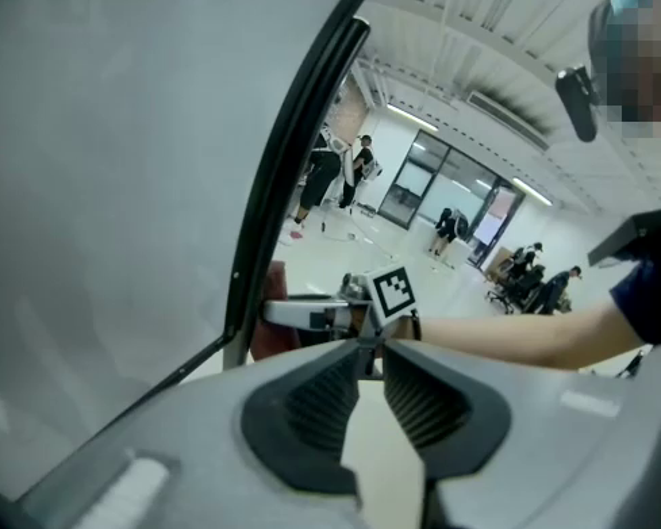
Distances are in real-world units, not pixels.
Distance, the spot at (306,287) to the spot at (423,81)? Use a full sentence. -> The spot at (306,287) and the spot at (423,81) are 365 cm apart.
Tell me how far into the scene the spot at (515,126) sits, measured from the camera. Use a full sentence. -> The distance between the lens and the spot at (515,126) is 184 cm.
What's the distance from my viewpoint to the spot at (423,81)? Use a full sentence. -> The depth at the spot at (423,81) is 239 cm.
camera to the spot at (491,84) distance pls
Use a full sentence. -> From the lens, the spot at (491,84) is about 163 cm away.
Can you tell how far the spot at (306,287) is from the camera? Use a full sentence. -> Measured from the camera, the spot at (306,287) is 179 cm away.
